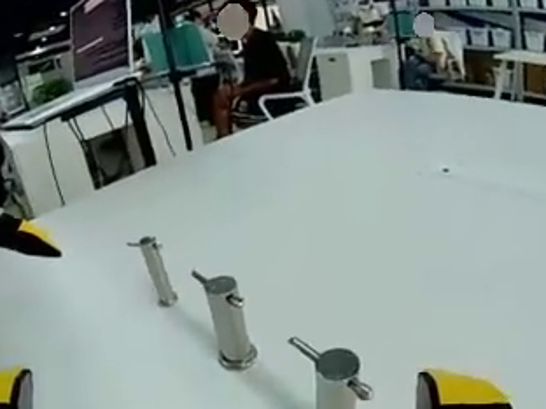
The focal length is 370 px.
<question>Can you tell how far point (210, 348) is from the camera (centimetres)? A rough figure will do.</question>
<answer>25cm</answer>
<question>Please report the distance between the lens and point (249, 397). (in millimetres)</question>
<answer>206mm</answer>
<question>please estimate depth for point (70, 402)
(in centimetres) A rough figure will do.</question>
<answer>20cm</answer>
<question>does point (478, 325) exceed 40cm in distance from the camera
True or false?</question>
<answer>false</answer>
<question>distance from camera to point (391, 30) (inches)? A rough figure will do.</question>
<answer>145in</answer>
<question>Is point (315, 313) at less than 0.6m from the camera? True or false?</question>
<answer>true</answer>
